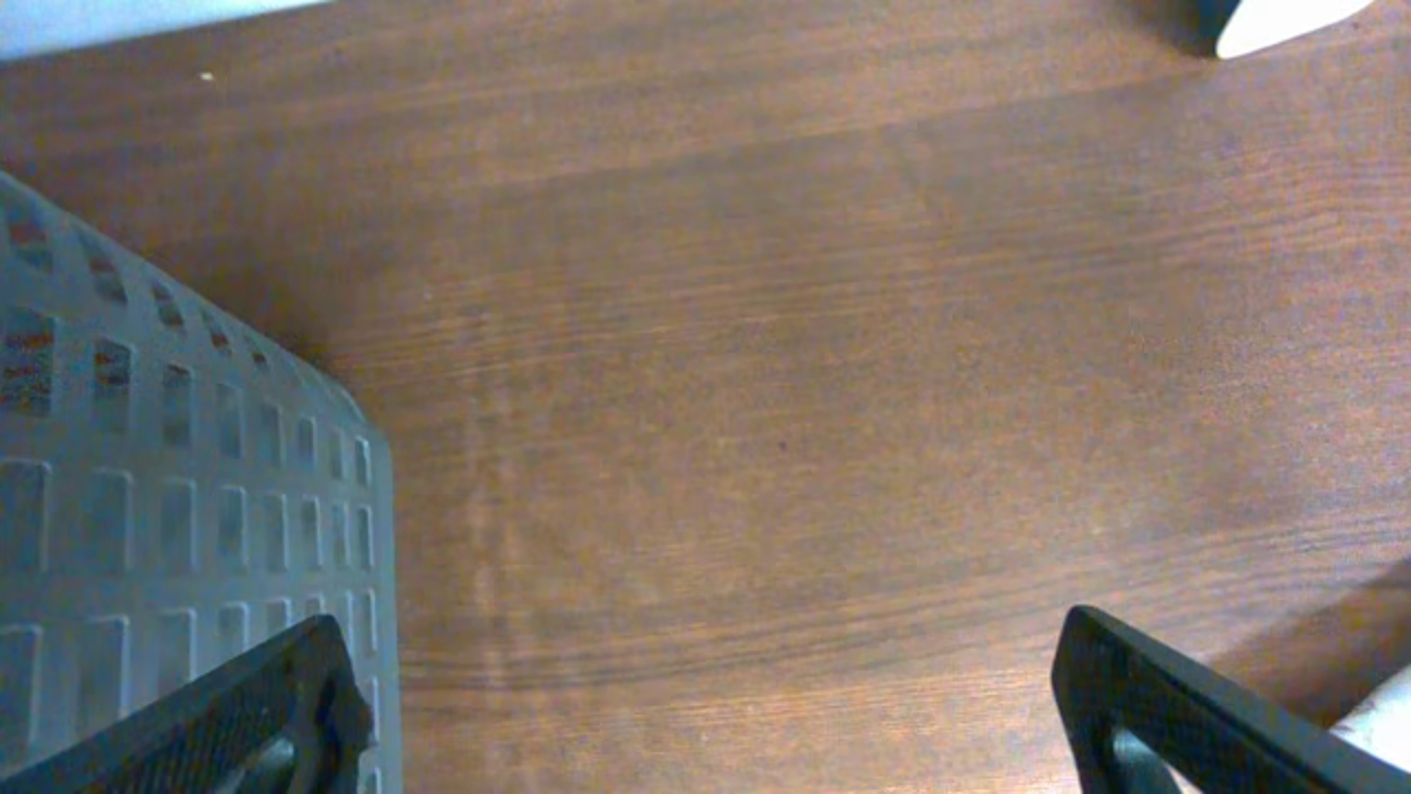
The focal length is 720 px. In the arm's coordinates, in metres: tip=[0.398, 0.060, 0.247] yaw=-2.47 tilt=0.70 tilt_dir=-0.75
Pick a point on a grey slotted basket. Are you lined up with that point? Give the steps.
Grey slotted basket: at (199, 462)
Going straight down, the gripper lands at: (768, 594)
Gap right in the picture: about -0.167 m
Gap up in the picture: about 0.041 m
Picture right, in the arm's axes = (cos(yaw), sin(yaw)) = (cos(-2.47), sin(-2.47)) = (-0.783, -0.622)
Picture up, in the arm's axes = (-sin(yaw), cos(yaw)) = (0.622, -0.783)
Move = gap right * picture right + gap up * picture up = -0.167 * (-0.783, -0.622) + 0.041 * (0.622, -0.783) = (0.156, 0.072) m
Target = tip + move = (0.398, 0.060) + (0.156, 0.072) = (0.554, 0.132) m
Distance to move = sqrt(0.156^2 + 0.072^2) = 0.172 m
Lined up (within 0.02 m)? 0.172 >= 0.02, so no
